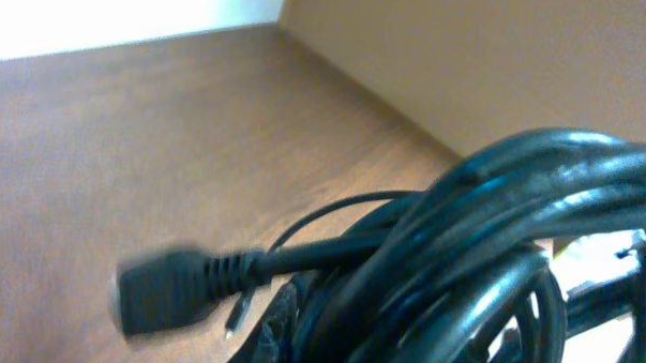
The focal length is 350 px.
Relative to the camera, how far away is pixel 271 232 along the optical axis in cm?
43.4

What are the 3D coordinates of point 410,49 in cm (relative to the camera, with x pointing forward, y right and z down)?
(74.7, 19.0, -28.5)

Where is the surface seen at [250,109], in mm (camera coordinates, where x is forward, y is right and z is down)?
(591, -123, -121)

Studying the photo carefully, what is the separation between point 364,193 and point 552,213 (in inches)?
18.76

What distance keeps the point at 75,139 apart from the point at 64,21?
7.97 inches

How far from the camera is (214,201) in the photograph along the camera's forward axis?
43.4 centimetres

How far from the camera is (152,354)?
0.298m

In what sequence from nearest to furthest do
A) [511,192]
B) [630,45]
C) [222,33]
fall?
[511,192]
[630,45]
[222,33]

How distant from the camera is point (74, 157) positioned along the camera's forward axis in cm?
40.1

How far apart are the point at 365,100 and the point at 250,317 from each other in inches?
22.12

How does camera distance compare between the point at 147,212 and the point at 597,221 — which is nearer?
the point at 597,221

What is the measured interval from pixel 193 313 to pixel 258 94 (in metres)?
0.580

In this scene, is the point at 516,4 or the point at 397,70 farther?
the point at 397,70

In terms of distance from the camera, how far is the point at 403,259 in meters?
0.072

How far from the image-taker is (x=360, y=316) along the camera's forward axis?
0.072 m

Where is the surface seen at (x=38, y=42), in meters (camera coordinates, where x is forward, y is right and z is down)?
(0.483, -0.393, -0.192)

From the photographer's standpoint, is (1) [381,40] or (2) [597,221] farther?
(1) [381,40]

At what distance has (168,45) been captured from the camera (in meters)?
0.629

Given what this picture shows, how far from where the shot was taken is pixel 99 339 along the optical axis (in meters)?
0.291

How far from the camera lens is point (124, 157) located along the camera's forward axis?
427mm

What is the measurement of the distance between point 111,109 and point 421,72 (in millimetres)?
591

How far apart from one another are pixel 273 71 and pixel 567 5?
0.540 metres

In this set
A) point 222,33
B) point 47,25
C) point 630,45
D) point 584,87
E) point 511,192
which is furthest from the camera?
point 222,33
